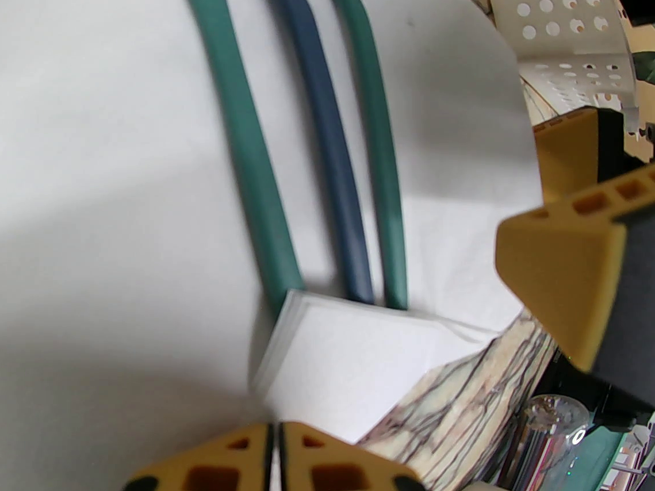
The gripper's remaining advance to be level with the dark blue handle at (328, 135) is 2.7 cm.
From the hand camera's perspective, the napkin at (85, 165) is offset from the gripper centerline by 6.7 cm up.
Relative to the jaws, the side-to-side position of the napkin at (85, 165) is 2.9 cm left.
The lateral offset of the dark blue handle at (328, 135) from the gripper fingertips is 1.8 cm right.
